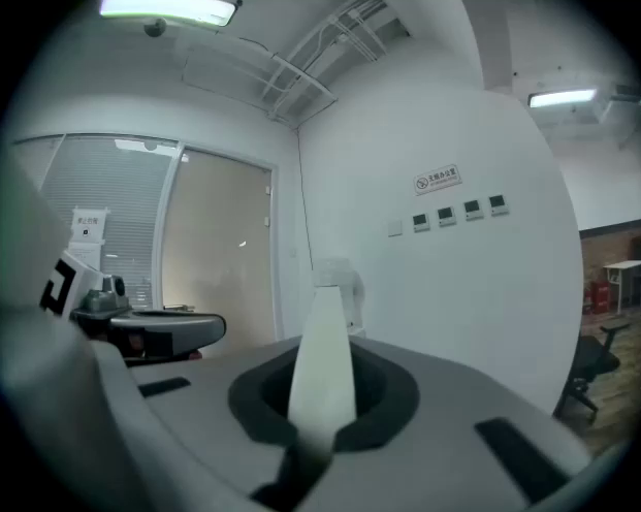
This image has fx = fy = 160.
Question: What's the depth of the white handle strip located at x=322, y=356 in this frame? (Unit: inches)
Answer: Roughly 2.4 inches from the viewpoint.

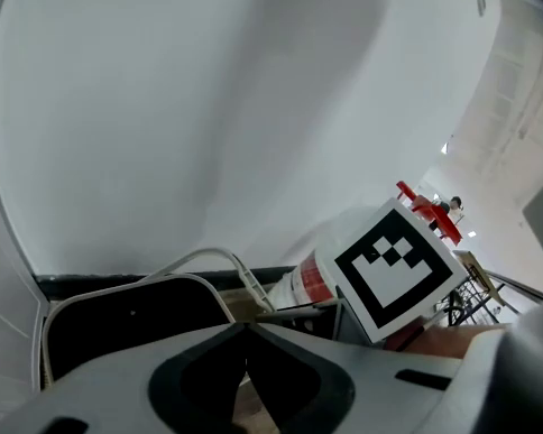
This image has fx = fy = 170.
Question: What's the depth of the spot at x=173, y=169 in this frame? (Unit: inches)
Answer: Roughly 7.9 inches from the viewpoint.

